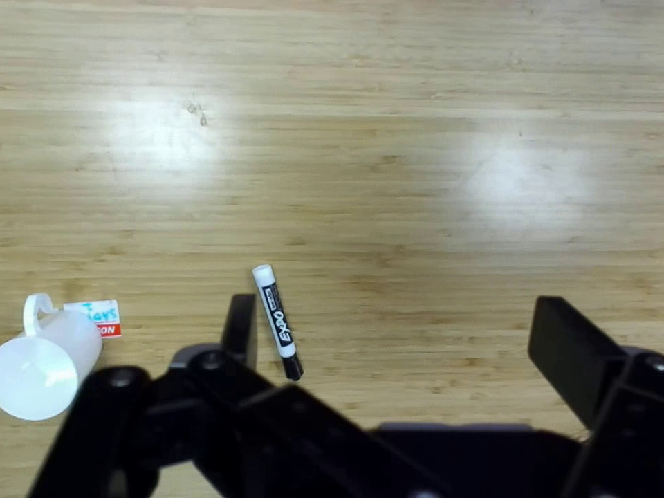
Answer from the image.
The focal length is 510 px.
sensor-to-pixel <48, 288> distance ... 46 cm.
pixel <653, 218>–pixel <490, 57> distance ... 23 cm.
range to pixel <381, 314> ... 51 cm.
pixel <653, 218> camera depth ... 53 cm.
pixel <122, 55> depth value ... 43 cm.
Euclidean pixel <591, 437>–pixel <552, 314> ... 7 cm.
